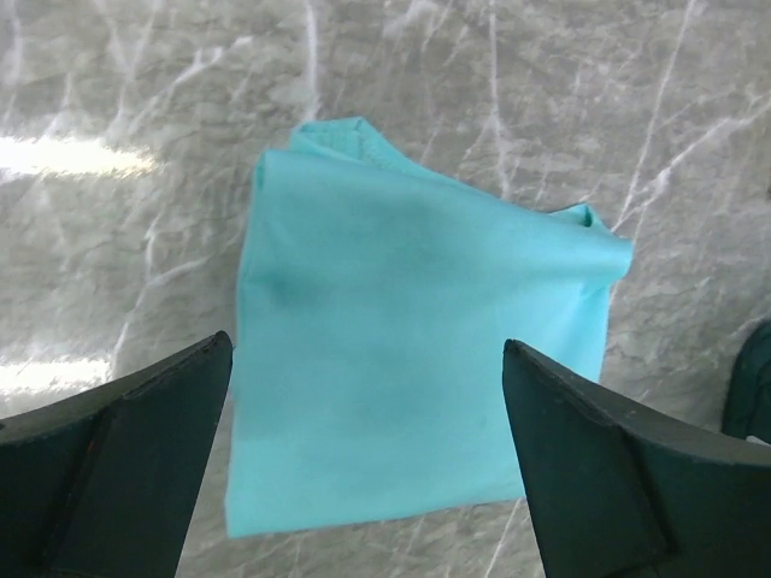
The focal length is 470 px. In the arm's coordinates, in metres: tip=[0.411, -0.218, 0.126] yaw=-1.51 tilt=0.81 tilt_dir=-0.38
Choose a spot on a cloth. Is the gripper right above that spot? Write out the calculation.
Cloth: pixel (389, 277)
Where the gripper would land: (294, 298)
Error right in the image ≈ 0.051 m
Error up in the image ≈ 0.009 m
Image right, in the arm's axes = (cos(yaw), sin(yaw)) = (cos(-1.51), sin(-1.51)) = (0.061, -0.998)
Image up, in the arm's axes = (-sin(yaw), cos(yaw)) = (0.998, 0.061)
Move = error right × image right + error up × image up = 0.051 × (0.061, -0.998) + 0.009 × (0.998, 0.061) = (0.012, -0.050) m
Goal = tip + move = (0.411, -0.218) + (0.012, -0.050) = (0.423, -0.268) m
Distance to move = √(0.012² + (-0.050)²) = 0.051 m
Lined up (within 0.02 m)? 0.051 ≥ 0.02, so no
